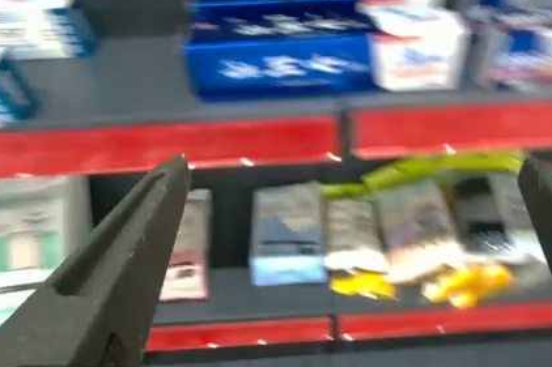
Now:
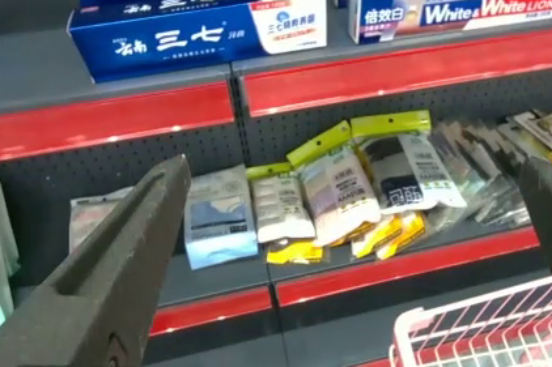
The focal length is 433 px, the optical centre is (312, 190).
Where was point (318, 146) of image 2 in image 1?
[399, 173]
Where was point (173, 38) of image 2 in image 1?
[287, 65]
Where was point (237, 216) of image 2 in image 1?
[309, 237]
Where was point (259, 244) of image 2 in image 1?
[327, 270]
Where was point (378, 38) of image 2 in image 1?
[512, 86]
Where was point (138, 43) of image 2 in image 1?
[251, 68]
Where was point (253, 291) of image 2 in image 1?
[313, 319]
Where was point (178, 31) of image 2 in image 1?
[294, 59]
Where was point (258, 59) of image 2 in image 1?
[374, 95]
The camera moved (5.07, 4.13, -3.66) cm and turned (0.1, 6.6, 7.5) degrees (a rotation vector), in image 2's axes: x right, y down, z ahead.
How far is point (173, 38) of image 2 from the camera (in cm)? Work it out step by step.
In image 1: (287, 65)
Lens distortion: small
With the camera's turn undone = (287, 65) rotated by (-0.1, -6.6, -7.5) degrees = (220, 72)
Disparity in x = 220 - 173 = 47 px
Pixels from centre = 220 - 312 = -92 px
Depth = (focal length * move right - pixels from centre * move ahead) / disparity = (433 * 5.07 - (-92) * (-3.66)) / 47 = (2195.31 - 336.72) / 47 = 1858.59 / 47 = 39.5 cm
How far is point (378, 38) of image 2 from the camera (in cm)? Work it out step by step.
In image 1: (512, 86)
Lens distortion: small
With the camera's turn undone = (512, 86) rotated by (-0.1, -6.6, -7.5) degrees = (440, 70)
Disparity in x = 440 - 378 = 62 px
Pixels from centre = 440 - 312 = 128 px
Depth = (focal length * move right - pixels from centre * move ahead) / disparity = (433 * 5.07 - 128 * (-3.66)) / 62 = (2195.31 - (-468.48)) / 62 = 2663.79 / 62 = 43.0 cm
